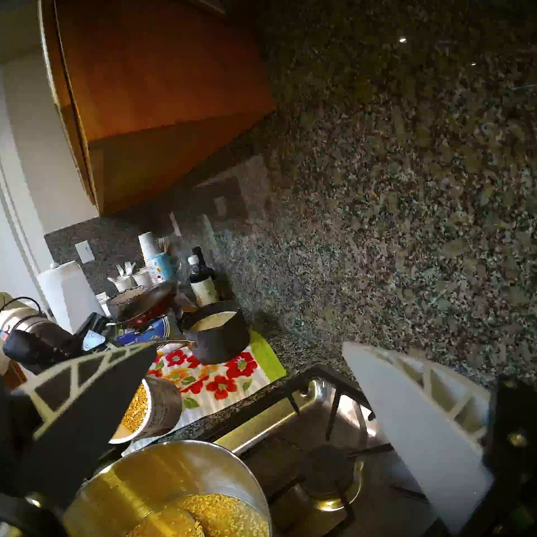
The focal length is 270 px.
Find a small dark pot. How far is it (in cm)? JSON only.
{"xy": [221, 343], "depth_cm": 59.1}
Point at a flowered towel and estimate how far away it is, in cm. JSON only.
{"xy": [211, 388], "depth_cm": 51.7}
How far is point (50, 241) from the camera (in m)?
1.337
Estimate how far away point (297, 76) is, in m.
0.343
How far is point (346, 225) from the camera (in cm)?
37.9
